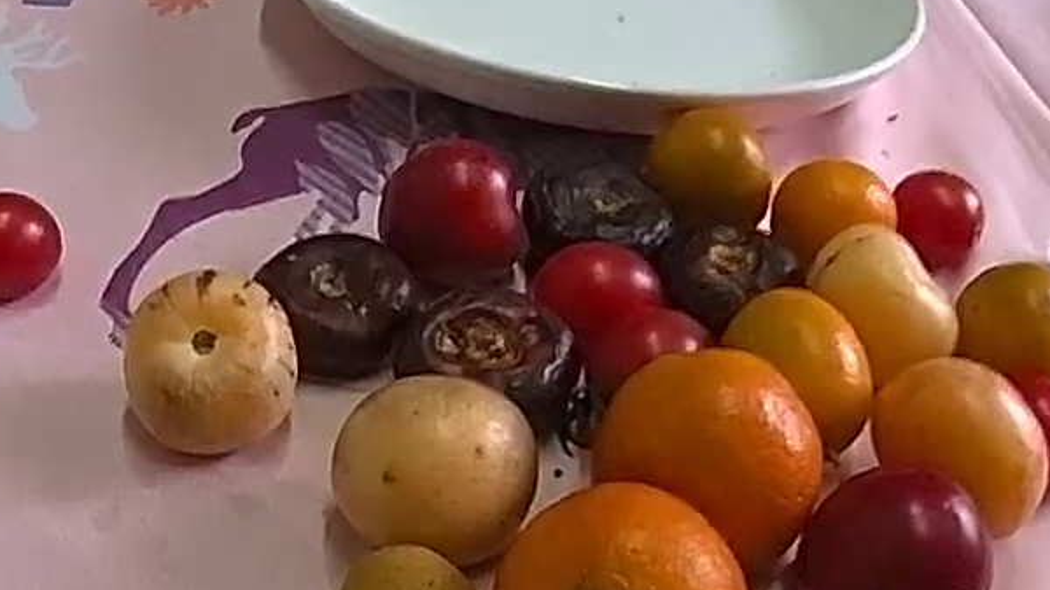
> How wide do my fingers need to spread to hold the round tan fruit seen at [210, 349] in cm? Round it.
Roughly 4 cm.
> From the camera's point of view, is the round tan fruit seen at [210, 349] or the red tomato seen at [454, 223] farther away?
The red tomato is farther.
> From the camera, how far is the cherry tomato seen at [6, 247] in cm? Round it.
Its depth is about 28 cm.
